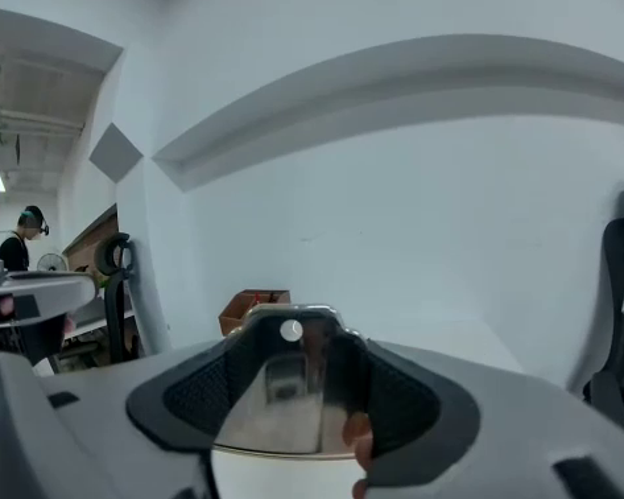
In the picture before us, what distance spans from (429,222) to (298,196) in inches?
15.57

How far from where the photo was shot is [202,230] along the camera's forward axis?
31.38 inches

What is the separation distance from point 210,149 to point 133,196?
1.390 feet

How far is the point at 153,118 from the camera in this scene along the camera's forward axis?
0.629 meters

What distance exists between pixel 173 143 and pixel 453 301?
109.7 centimetres

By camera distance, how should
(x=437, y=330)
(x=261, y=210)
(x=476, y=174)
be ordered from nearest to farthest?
1. (x=476, y=174)
2. (x=437, y=330)
3. (x=261, y=210)

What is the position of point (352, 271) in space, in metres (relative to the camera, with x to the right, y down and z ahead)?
(0.124, 0.066, 0.596)

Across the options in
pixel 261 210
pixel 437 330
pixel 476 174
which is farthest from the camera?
pixel 261 210

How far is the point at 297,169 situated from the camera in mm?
616

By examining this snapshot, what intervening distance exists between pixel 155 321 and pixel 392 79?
1301 mm

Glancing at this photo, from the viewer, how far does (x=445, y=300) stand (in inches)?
20.14

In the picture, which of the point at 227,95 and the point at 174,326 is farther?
the point at 174,326

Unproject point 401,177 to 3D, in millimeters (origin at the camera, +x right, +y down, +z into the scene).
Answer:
(252, -198, 516)

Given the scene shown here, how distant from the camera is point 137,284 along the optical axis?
0.749 metres

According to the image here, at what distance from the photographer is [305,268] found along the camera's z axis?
0.648 metres

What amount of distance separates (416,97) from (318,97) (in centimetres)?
29.7

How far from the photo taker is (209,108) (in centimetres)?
51.3

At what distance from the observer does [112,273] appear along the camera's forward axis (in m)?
0.533

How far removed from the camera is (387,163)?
1.717 ft

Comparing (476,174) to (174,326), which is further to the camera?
(174,326)

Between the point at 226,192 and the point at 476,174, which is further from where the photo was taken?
the point at 226,192

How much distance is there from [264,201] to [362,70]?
19.93 inches

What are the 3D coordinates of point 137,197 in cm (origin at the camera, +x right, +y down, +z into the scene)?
(-76.4, -23.0, 67.7)
